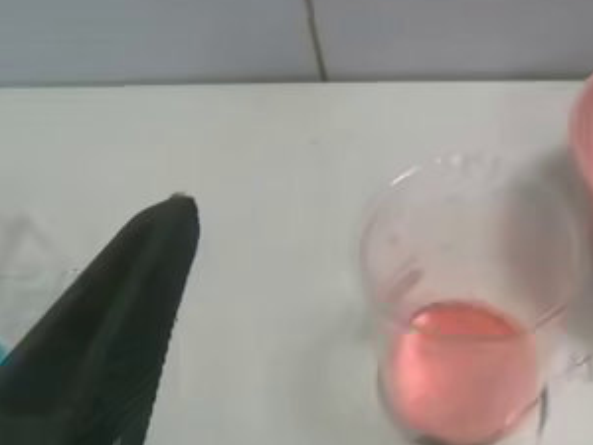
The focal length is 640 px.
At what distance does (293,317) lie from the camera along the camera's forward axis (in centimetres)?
33.2

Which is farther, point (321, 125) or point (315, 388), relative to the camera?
point (321, 125)

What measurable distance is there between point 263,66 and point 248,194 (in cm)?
10.6

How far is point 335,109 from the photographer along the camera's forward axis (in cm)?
42.7

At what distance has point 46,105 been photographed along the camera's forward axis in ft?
1.582

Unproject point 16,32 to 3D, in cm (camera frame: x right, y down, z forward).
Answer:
(-18.5, -12.7, 46.1)

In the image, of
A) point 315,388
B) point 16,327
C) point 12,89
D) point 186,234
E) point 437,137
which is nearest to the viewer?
point 186,234

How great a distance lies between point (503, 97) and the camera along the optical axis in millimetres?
408

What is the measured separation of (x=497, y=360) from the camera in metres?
0.291

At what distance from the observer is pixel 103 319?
92 millimetres

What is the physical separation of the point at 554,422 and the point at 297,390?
0.119 meters

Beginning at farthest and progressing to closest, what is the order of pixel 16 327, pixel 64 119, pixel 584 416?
pixel 64 119, pixel 16 327, pixel 584 416

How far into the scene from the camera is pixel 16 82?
0.497 m

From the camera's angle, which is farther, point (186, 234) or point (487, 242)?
point (487, 242)

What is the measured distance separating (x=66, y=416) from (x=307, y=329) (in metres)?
0.251

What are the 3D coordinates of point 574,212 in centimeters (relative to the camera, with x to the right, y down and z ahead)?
(15.4, -0.6, 34.0)

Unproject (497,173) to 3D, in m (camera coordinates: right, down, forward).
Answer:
(0.118, -0.029, 0.368)

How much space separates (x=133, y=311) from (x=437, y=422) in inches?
8.61

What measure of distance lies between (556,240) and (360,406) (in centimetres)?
13.9

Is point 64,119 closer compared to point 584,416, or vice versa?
point 584,416

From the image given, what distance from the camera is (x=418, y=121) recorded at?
407 mm

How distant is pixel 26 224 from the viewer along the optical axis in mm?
408

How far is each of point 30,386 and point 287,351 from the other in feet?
0.793
